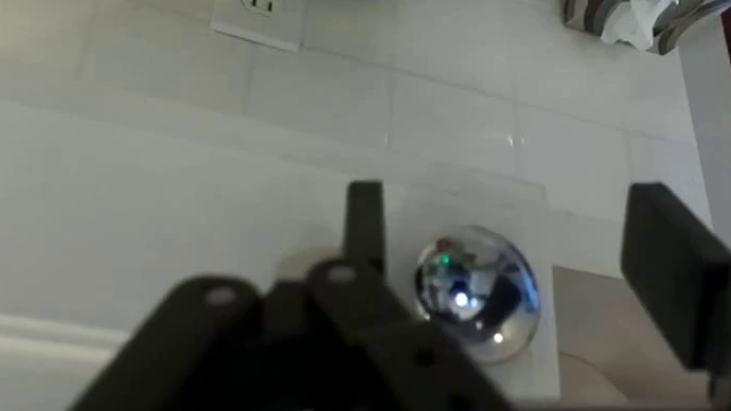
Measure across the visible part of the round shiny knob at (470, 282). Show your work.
Real size ~ 3.1 cm
Opposite edges: (428, 247), (533, 334)
Size in the image = sqrt((533 - 428)**2 + (334 - 247)**2) = 136 px
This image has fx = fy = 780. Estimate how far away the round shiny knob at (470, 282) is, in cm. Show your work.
Depth = focal length * real size / size in the image = 780 * 3.1 / 136 = 17.8 cm
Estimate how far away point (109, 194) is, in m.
0.174
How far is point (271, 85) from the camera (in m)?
0.582
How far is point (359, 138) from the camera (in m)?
0.591
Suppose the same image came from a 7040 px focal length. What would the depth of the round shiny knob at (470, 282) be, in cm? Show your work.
Depth = focal length * real size / size in the image = 7040 * 3.1 / 136 = 160.5 cm
